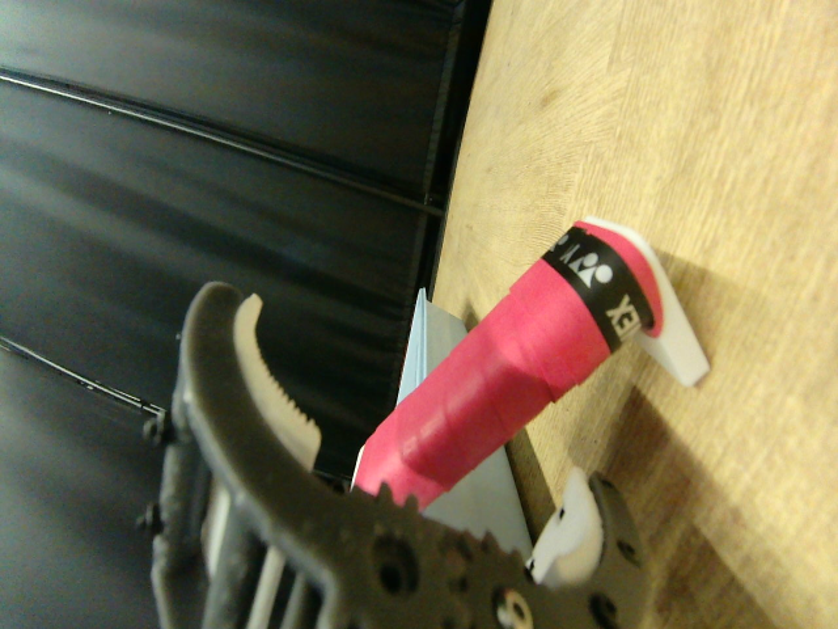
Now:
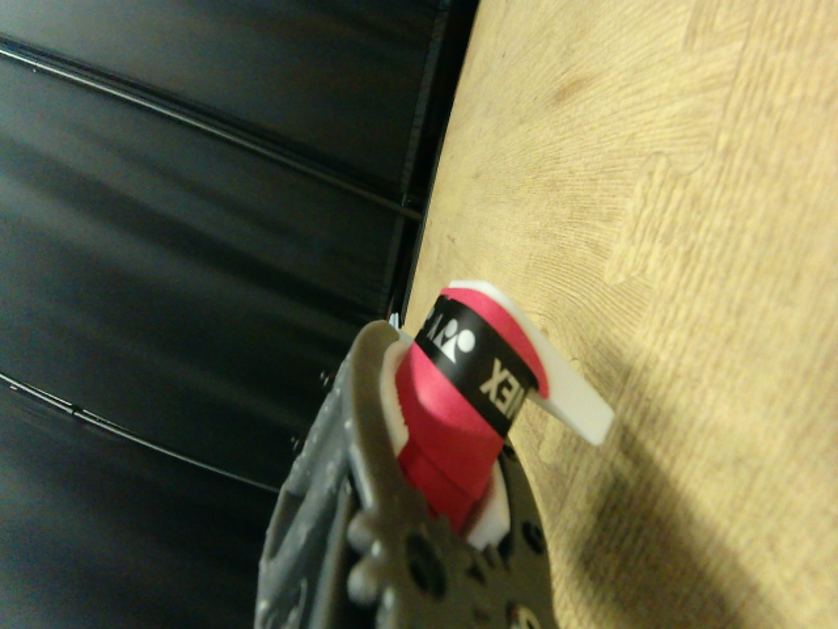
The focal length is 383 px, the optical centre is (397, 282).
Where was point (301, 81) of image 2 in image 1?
[330, 97]
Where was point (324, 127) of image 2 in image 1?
[351, 137]
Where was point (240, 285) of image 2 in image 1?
[281, 282]
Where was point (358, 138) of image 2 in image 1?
[382, 144]
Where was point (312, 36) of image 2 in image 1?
[338, 55]
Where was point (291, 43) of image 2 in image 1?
[320, 64]
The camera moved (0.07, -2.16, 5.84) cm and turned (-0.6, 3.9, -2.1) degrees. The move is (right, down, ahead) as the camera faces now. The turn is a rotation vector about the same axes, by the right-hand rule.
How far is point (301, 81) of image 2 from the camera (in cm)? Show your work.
Match in image 1: (330, 97)
Lens distortion: small
Without the rotation = (330, 97) rotated by (0.6, -3.9, 2.1) degrees = (309, 87)
Disparity in x = 309 - 301 = 8 px, too small to triangulate
Estimated depth: about 62.7 cm
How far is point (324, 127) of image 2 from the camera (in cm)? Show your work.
Match in image 1: (351, 137)
Lens distortion: small
Without the rotation = (351, 137) rotated by (0.6, -3.9, 2.1) degrees = (330, 129)
Disparity in x = 330 - 324 = 6 px, too small to triangulate
Estimated depth: about 64.7 cm
